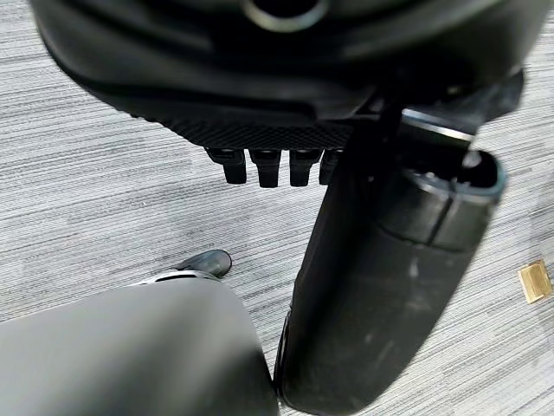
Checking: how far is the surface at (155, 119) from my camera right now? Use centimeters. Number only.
6.8
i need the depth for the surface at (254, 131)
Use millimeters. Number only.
80
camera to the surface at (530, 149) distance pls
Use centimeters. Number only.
86.9
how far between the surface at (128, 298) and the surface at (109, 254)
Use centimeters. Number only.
56.1
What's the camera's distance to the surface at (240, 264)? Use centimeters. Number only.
60.3
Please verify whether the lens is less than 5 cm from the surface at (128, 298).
no
